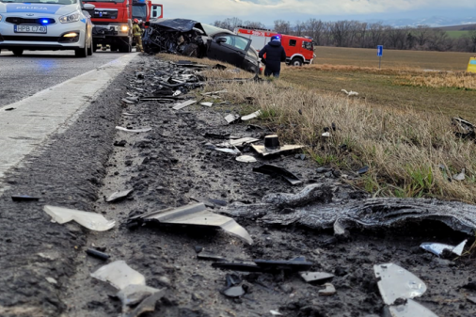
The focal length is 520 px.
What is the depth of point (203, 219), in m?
1.778
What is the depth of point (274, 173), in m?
2.616
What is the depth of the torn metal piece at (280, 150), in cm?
310.7
